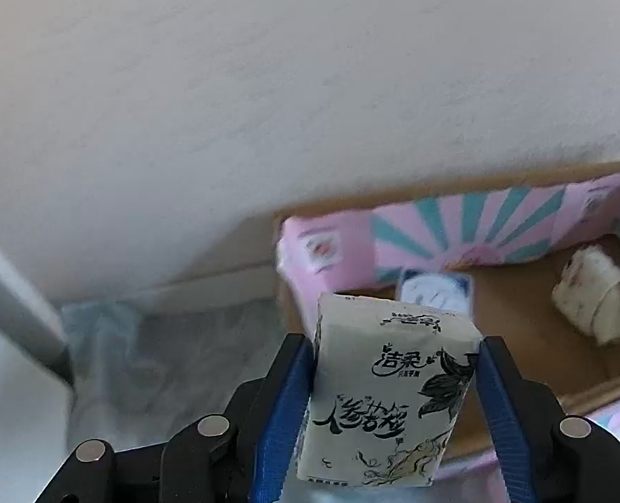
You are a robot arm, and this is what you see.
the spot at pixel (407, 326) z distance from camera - 11 centimetres
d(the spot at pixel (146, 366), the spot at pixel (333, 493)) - 19 centimetres
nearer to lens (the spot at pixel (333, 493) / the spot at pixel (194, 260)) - The spot at pixel (333, 493)
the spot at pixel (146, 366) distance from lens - 35 centimetres
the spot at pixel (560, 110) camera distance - 25 centimetres
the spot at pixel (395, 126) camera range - 25 centimetres
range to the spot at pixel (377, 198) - 29 centimetres
